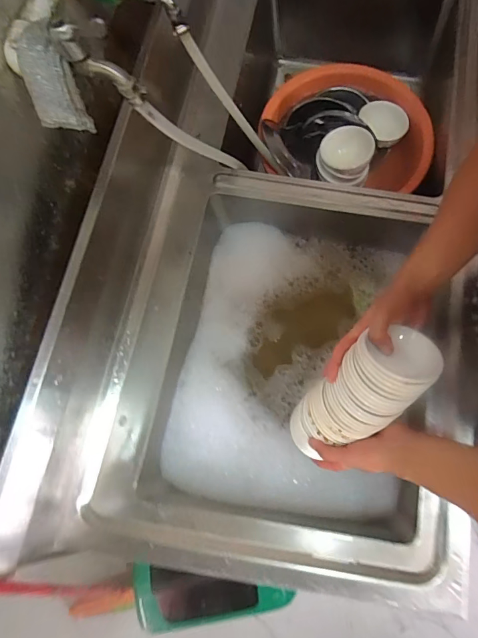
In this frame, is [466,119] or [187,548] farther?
[466,119]

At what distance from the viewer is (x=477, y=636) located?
3.658ft

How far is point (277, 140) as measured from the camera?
79.2 centimetres

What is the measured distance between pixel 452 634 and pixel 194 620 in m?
0.87

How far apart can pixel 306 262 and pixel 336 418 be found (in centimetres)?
39.1

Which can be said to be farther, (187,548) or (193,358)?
(193,358)

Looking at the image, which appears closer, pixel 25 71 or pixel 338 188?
pixel 25 71

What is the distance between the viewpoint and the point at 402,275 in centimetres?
46.4

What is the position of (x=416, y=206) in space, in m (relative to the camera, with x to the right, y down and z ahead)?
(0.311, -0.193, 0.623)

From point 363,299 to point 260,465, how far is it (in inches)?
14.73

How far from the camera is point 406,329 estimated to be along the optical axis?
45.1 cm

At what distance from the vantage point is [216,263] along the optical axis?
32.30 inches

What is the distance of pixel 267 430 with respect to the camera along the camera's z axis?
72.5 centimetres

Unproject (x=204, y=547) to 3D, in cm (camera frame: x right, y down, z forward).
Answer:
(-3.8, 31.6, 56.5)

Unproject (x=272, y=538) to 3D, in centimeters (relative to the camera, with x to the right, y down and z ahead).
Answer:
(5.5, 31.0, 56.0)

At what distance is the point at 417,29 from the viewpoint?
84.3cm

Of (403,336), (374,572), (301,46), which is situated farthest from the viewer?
(301,46)

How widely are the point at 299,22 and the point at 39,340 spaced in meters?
0.93

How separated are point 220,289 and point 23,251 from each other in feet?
1.17

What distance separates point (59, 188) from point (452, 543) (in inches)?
28.95

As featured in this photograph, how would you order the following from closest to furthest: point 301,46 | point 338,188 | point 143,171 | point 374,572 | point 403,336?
1. point 403,336
2. point 374,572
3. point 338,188
4. point 143,171
5. point 301,46

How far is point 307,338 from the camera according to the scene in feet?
2.53

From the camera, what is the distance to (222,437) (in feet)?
2.35
